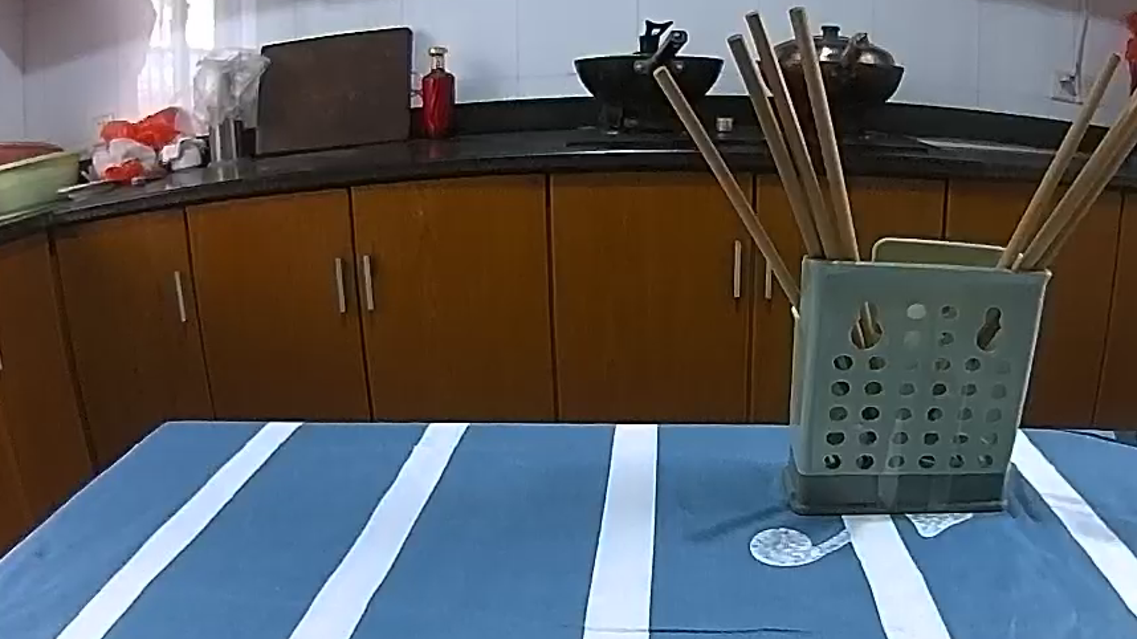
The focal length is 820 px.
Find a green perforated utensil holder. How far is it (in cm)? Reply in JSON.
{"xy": [911, 361], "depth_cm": 42.7}
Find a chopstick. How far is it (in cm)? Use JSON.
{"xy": [1036, 218], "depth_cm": 38.9}
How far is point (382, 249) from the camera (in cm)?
146.1
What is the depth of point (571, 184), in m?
1.45
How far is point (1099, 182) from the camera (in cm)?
37.2
